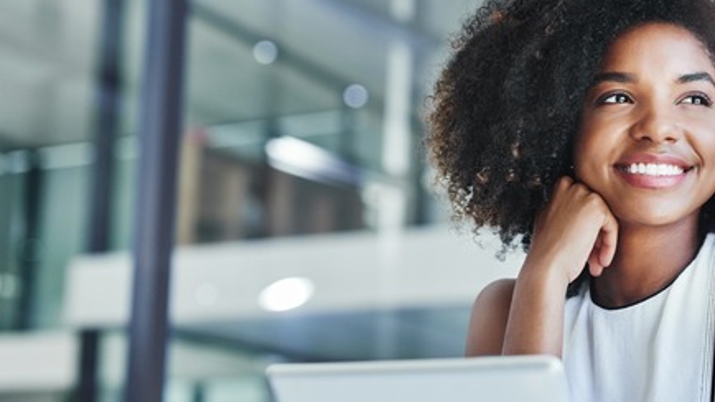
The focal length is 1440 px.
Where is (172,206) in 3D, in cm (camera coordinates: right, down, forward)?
(-47, 1, 366)

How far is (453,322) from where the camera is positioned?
364cm

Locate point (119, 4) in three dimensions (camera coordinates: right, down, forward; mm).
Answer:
(-684, -566, 4212)

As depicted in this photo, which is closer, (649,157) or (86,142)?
(649,157)

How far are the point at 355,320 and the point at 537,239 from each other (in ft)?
7.54

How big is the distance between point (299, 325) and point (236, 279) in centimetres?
22

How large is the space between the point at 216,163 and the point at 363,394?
2987 millimetres

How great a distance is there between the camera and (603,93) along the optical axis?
5.65 feet

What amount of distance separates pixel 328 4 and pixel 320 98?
0.26 meters

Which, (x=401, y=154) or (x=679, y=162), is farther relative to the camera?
(x=401, y=154)

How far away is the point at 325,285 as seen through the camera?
3.95 meters

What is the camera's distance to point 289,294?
3.99m

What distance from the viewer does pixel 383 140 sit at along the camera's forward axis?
389 cm

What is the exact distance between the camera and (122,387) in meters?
3.78

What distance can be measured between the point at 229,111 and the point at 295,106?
19 centimetres

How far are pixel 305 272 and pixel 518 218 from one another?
2.12 metres

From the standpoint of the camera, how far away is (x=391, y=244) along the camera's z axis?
3838mm

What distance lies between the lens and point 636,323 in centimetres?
163

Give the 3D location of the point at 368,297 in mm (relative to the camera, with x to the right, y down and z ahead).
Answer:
(29, 260, 3896)

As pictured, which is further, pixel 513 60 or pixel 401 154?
pixel 401 154

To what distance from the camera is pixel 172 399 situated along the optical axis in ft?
12.4
